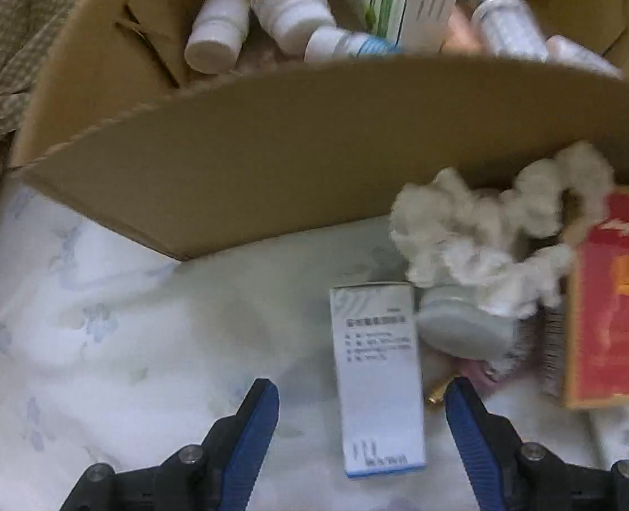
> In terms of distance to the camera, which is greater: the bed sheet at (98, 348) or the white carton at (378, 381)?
the bed sheet
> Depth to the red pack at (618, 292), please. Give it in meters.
0.084 m
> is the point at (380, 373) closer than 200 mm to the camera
yes
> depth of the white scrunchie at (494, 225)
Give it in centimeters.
9.3 cm
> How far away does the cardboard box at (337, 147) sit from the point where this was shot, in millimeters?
80 mm
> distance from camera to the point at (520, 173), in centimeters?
9.3 cm
